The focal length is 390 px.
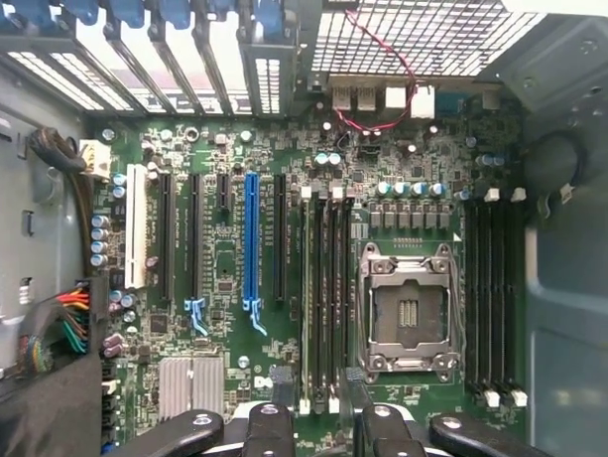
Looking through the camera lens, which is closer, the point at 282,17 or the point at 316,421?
the point at 282,17

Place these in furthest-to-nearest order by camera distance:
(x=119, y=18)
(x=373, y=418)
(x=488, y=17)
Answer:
(x=488, y=17) → (x=119, y=18) → (x=373, y=418)

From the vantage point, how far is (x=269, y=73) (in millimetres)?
214

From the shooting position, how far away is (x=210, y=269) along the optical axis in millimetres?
286

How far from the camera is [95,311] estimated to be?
261 mm

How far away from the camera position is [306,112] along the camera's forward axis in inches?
11.63

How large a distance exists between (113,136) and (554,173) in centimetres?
31.5

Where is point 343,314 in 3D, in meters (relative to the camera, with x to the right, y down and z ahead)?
(0.029, 0.063, 0.287)

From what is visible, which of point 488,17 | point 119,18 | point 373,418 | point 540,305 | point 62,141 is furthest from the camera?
point 540,305

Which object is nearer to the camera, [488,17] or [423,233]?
[488,17]

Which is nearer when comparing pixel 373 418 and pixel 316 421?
pixel 373 418

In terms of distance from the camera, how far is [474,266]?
0.969 ft

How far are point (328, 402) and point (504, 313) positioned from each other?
148 millimetres

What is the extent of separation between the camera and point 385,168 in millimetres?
298

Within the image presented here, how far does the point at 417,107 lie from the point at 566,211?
12.3 cm

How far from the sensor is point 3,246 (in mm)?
202

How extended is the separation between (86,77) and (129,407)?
22.3 centimetres

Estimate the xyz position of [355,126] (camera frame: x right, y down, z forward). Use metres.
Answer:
(0.038, -0.074, 0.287)

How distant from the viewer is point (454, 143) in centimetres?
30.2

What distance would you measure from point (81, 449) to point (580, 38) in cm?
35.1

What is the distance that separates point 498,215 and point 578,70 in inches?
4.63

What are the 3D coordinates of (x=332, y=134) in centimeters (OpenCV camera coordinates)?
(2.2, -7.0, 29.5)

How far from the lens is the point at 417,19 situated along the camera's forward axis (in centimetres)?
19.7
